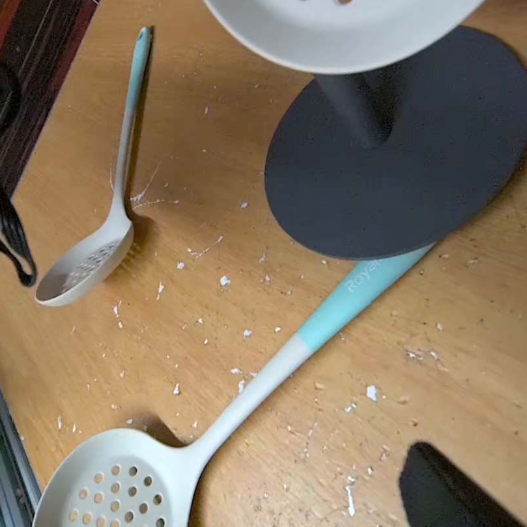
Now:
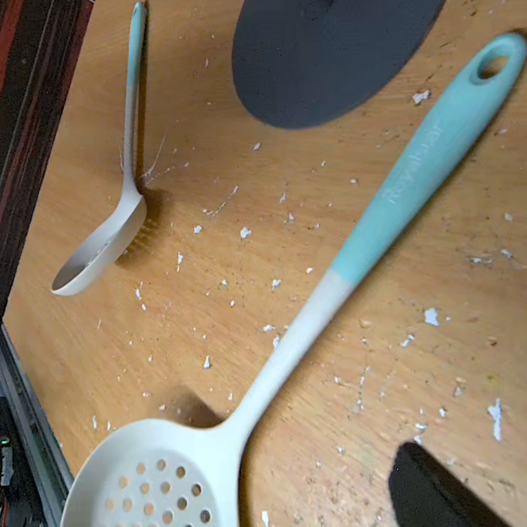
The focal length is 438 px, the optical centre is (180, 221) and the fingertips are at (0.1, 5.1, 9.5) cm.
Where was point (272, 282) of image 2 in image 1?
[243, 332]
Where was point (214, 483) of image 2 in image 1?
[173, 496]
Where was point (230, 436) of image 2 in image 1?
[193, 458]
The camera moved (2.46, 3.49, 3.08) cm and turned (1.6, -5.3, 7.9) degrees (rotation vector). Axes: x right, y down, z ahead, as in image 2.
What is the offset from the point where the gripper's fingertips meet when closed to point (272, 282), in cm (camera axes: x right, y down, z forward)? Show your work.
Same point in image 1: (243, 332)
Lens distortion: small, but non-square pixels can throw off triangulation
Depth by eye: about 24.6 cm
Right of the camera: about 5.1 cm
Down from the camera: about 3.2 cm
From the fingertips = (right, down, depth) - fingertips = (5.1, 3.2, 24.6) - (0.1, 5.1, 9.5) = (5.0, -1.9, 15.1) cm
Between the fingers? no
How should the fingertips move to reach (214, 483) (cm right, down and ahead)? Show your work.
Same point in image 1: (173, 496)
Lens distortion: small, but non-square pixels can throw off triangulation
Depth by eye: about 23.7 cm
Right of the camera: about 1.8 cm
Down from the camera: about 13.3 cm
From the fingertips = (right, down, depth) - fingertips = (1.8, 13.3, 23.7) - (0.1, 5.1, 9.5) = (1.7, 8.2, 14.2) cm
Between the fingers? no
